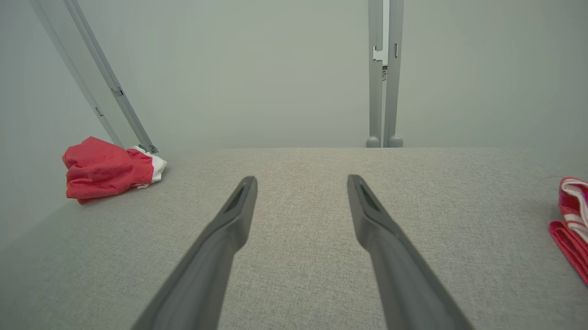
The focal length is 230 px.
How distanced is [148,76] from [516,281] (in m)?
1.077

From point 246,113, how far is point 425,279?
804 mm

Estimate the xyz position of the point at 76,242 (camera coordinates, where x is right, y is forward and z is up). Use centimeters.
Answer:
(-32.8, 32.8, -11.9)

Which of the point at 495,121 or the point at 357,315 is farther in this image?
the point at 495,121

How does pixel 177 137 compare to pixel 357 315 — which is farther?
pixel 177 137

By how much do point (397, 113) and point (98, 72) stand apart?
3.574 ft

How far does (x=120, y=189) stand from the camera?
41.5 cm

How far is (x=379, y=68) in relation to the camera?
617 millimetres

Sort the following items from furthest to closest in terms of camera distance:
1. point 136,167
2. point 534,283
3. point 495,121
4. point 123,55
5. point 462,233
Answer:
point 123,55, point 495,121, point 136,167, point 462,233, point 534,283

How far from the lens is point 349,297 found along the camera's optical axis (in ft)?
0.643

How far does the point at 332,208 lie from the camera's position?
0.943ft

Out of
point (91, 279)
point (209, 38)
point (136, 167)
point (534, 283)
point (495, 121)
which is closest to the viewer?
point (534, 283)

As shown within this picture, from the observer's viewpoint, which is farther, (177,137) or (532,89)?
(177,137)

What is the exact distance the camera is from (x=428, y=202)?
271 millimetres

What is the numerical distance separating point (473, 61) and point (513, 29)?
0.314 ft

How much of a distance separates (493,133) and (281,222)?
673 millimetres

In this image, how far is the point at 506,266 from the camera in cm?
19.3

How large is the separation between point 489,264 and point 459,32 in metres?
0.561

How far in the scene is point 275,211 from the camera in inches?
11.85

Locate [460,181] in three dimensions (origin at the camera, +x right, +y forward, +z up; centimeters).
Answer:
(22.1, 29.6, -2.3)

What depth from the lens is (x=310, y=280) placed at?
215mm

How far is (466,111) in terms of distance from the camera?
0.604 m

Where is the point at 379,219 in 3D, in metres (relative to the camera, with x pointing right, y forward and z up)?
(0.031, 0.081, -0.020)
